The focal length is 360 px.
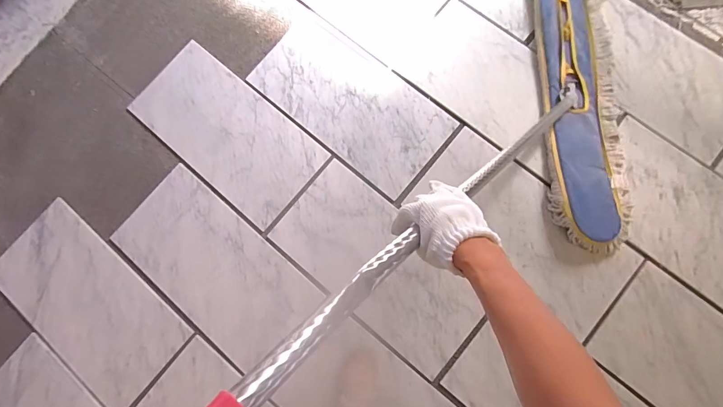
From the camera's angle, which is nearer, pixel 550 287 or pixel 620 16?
pixel 550 287

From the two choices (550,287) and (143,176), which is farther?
(143,176)

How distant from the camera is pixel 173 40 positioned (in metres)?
1.175

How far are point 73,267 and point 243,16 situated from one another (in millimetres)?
946

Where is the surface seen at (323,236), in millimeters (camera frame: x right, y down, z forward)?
(-110, 97, 1038)

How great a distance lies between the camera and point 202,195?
1075 mm

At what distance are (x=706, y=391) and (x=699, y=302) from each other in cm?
21.9

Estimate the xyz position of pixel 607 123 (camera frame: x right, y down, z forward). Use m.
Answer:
(0.708, -0.230, 1.047)

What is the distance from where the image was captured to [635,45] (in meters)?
1.121

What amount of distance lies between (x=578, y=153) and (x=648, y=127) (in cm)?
26.5

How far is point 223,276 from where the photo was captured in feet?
3.416

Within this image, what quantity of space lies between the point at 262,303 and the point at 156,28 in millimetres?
964

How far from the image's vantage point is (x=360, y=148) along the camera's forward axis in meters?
1.076

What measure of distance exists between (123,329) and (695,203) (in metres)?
1.661

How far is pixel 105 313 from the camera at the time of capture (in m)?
1.032

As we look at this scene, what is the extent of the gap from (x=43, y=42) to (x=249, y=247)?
1011 millimetres

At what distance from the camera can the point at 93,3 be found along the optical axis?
3.988 ft

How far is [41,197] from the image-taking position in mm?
1129

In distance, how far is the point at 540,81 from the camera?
1081 mm

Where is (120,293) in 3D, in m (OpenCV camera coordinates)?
(-0.701, 0.263, 1.037)
